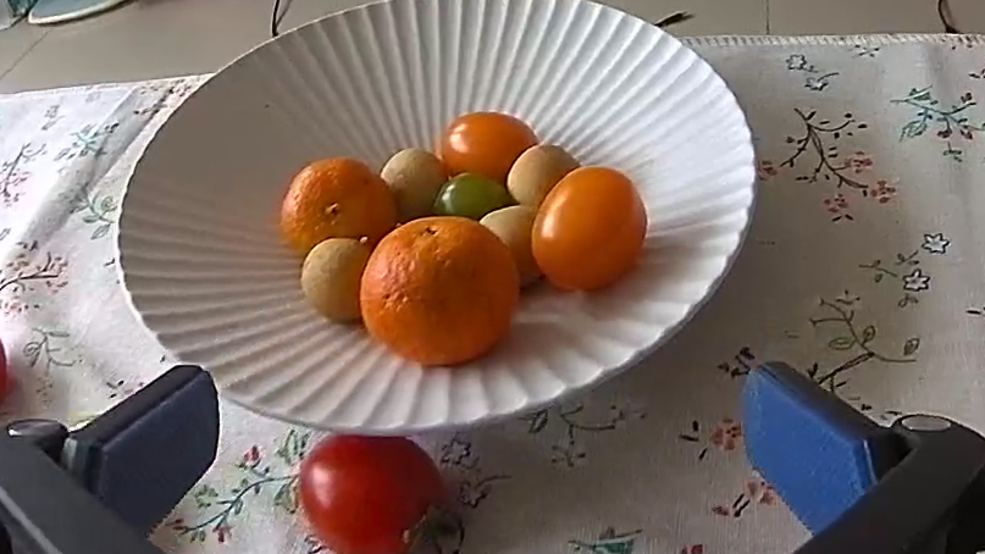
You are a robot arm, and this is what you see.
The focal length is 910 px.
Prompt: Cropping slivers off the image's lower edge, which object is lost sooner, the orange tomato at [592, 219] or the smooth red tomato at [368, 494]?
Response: the smooth red tomato

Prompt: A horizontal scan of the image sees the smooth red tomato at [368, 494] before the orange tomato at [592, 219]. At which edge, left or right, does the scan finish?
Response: right

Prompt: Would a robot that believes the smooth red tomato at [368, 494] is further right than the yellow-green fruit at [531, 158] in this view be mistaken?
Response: yes

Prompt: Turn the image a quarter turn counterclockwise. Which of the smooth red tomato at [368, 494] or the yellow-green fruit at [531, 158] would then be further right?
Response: the smooth red tomato

